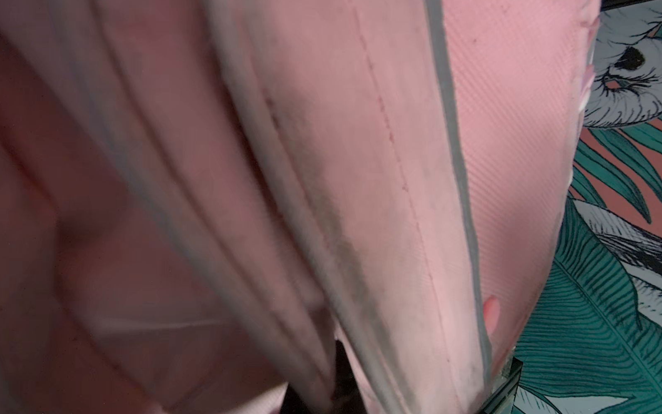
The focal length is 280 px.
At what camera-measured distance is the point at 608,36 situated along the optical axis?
56.2 cm

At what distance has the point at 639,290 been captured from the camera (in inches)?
20.96

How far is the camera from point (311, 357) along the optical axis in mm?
75

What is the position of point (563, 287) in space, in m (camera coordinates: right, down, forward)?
(0.485, 0.155, 0.611)

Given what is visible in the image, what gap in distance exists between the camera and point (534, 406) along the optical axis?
65.1 centimetres

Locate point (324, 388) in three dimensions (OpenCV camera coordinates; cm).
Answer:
(-0.2, 4.4, 7.4)

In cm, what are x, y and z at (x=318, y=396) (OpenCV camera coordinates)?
(-0.3, 4.5, 7.3)

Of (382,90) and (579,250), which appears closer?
(382,90)

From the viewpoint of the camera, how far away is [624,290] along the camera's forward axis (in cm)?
54.7

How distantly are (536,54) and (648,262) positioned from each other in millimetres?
658

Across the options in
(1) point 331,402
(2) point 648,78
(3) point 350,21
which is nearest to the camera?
(3) point 350,21

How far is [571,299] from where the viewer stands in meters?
0.60

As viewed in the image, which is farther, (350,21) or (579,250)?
(579,250)

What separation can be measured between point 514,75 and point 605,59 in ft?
2.33

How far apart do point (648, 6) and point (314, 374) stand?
2.738 ft

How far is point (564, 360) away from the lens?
0.61 m

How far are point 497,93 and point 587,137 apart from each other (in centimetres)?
68.4

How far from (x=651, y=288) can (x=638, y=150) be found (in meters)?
0.23

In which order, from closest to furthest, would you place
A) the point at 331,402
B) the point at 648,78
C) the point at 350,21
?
the point at 350,21 → the point at 331,402 → the point at 648,78

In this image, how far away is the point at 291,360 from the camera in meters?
0.07

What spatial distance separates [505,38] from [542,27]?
0.096 feet

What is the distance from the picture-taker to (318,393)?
0.07 meters
